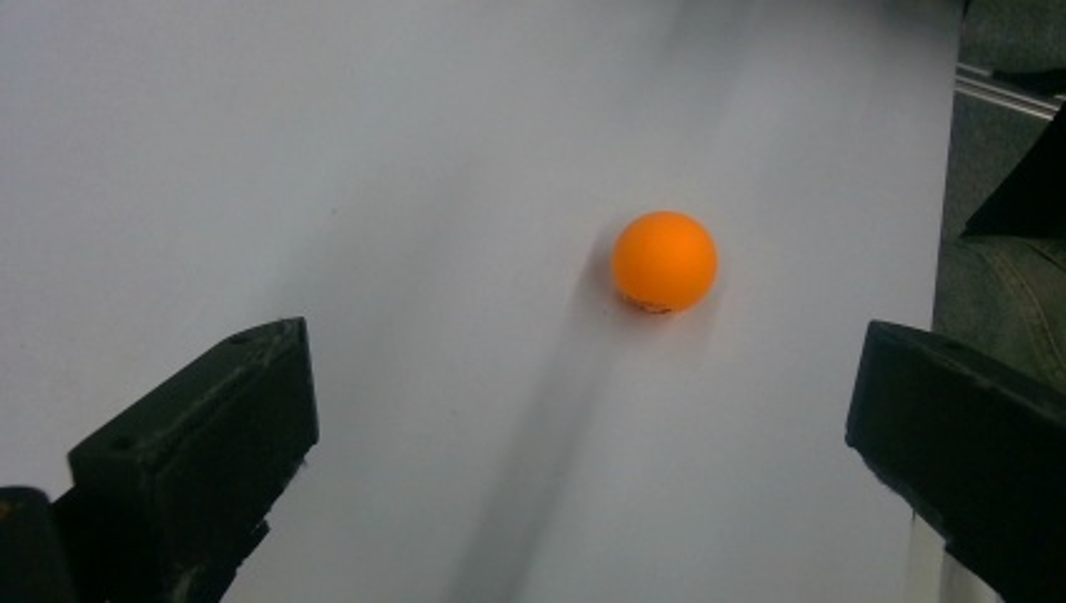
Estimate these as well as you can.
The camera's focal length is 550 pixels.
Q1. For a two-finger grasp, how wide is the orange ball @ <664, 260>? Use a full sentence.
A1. The span of the orange ball @ <664, 260> from edge to edge is 3.8 cm.

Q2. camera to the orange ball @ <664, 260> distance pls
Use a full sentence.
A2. Seen from the camera, the orange ball @ <664, 260> lies at a depth of 19.8 cm.

